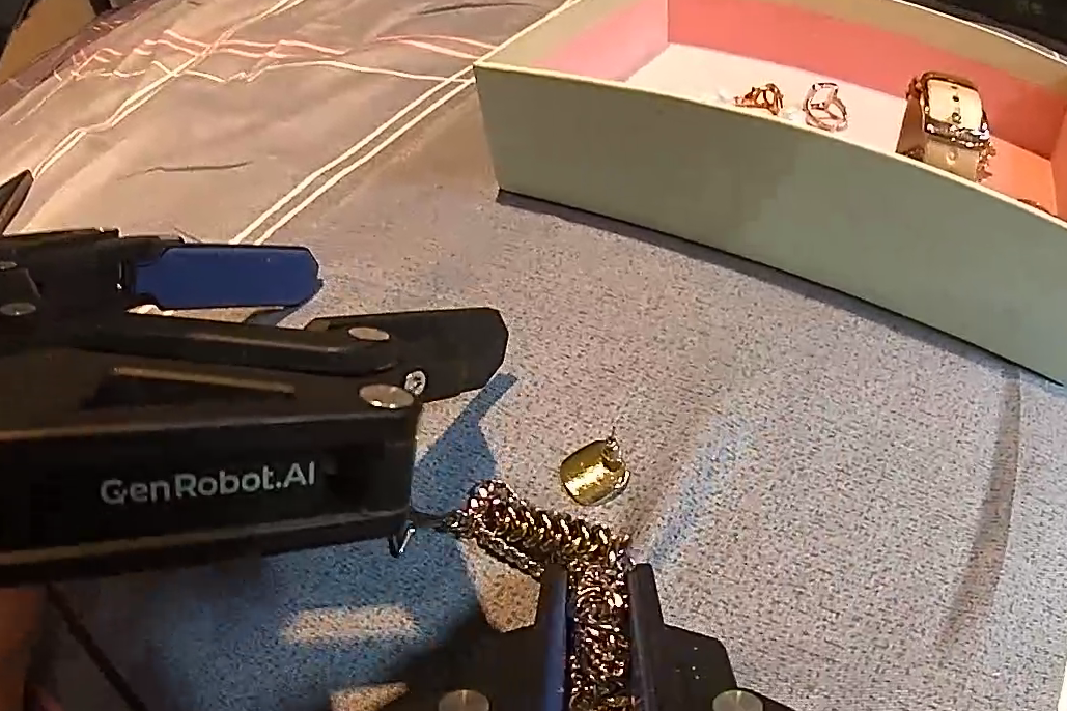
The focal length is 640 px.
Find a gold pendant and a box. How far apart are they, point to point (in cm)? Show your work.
Gold pendant: pixel (595, 473), depth: about 14.3 cm
Box: pixel (607, 112), depth: about 16.5 cm
Offset in the image plane: about 9.8 cm
Depth offset = 16.5 - 14.3 = 2.2 cm
Straight-line distance = sqrt(offset in the image plane^2 + depth offset^2) = sqrt(9.8^2 + 2.2^2) = 10.0 cm
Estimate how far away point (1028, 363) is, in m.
0.15
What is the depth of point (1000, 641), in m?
0.11
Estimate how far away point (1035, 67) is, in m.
0.19
